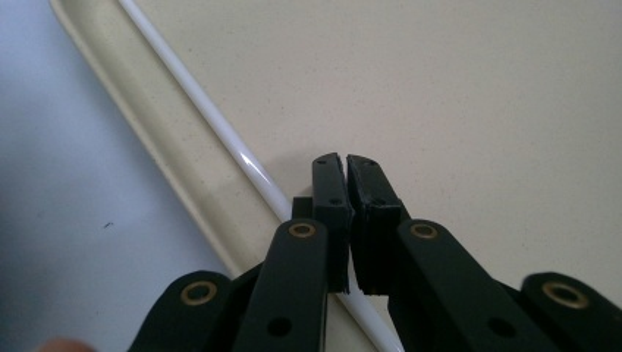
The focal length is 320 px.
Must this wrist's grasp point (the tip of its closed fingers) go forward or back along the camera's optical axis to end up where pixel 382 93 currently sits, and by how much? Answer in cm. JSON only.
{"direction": "forward", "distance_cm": 2.0}

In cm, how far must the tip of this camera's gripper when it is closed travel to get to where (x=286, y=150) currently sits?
2.2

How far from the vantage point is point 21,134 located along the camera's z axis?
0.325ft

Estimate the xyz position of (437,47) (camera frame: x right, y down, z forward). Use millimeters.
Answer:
(58, -59, 146)

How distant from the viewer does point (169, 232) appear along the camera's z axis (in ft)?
0.330

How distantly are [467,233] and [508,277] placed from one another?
0.076 feet

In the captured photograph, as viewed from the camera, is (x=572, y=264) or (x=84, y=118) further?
(x=572, y=264)

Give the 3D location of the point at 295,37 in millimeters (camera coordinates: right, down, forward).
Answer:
(-6, -56, 129)

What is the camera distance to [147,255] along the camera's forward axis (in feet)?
0.320

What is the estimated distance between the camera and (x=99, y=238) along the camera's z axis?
0.314 ft

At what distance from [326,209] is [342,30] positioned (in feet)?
0.304

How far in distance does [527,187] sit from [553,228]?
0.020 m

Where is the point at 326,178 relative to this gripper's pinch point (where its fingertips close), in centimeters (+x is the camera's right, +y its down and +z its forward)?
(-0.6, -0.1, -2.4)

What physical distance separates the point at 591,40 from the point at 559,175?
0.299ft

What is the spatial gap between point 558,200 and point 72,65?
19.8cm

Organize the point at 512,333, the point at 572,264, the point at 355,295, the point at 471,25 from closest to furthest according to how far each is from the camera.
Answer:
1. the point at 512,333
2. the point at 355,295
3. the point at 572,264
4. the point at 471,25

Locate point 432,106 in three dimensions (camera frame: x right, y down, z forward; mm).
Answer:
(52, -30, 136)

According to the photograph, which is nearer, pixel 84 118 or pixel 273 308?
pixel 273 308

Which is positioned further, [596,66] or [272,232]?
[596,66]

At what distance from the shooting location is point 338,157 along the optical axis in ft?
0.344

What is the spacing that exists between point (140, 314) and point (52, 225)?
0.038 metres

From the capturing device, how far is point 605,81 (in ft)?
0.547

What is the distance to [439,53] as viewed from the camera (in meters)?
0.145

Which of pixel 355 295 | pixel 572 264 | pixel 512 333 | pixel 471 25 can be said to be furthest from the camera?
pixel 471 25

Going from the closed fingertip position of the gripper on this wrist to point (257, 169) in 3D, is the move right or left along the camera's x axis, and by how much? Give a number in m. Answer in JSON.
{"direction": "left", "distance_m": 0.028}

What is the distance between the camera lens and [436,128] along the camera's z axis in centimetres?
13.3

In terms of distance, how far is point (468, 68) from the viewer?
0.147 meters
